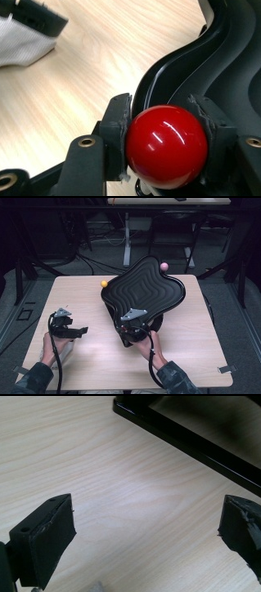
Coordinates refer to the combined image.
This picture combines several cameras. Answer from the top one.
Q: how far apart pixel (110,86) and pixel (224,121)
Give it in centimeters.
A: 19.8 centimeters.
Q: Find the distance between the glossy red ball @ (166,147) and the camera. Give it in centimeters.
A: 7.2 centimeters.
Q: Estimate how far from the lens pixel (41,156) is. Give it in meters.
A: 0.216 meters.
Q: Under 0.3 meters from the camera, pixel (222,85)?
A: Yep.
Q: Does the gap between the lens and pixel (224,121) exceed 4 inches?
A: Nope.
